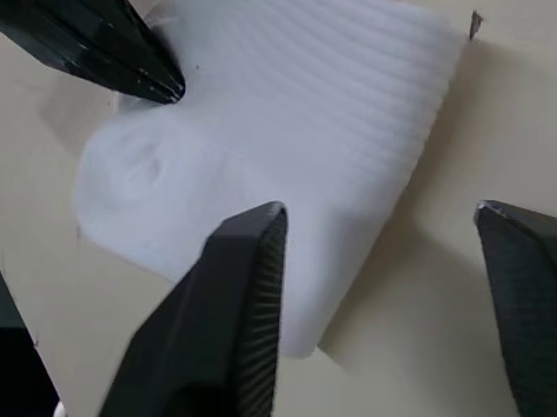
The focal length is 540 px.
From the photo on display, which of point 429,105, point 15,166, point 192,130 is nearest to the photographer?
point 429,105

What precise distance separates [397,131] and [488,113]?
0.026 metres

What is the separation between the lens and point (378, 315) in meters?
0.131

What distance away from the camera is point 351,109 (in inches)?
4.85

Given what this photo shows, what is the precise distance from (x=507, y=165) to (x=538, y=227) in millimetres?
46

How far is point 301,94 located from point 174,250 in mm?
59

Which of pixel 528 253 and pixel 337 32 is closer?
pixel 528 253

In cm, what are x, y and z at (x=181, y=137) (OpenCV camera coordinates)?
(-3.1, -2.3, 17.9)

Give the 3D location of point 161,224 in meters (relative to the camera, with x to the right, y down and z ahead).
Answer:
(-0.035, 0.005, 0.171)

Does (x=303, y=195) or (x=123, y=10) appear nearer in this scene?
(x=303, y=195)

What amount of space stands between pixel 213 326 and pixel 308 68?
0.086 meters

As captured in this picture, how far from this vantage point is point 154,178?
182 millimetres

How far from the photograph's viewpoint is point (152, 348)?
6.6 cm

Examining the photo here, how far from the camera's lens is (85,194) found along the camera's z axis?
0.657ft

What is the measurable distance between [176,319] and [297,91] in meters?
0.083

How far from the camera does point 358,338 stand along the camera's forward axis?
0.133 m

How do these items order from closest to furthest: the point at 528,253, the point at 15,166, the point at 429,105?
the point at 528,253 → the point at 429,105 → the point at 15,166

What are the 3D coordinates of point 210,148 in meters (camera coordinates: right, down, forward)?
(-0.020, -0.018, 0.168)

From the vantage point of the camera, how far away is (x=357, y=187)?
0.120m

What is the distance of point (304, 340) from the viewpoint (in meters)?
0.126

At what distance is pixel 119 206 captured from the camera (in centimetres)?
18.8

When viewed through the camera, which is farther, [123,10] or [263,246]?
[123,10]

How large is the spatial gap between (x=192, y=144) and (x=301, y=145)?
0.052 m
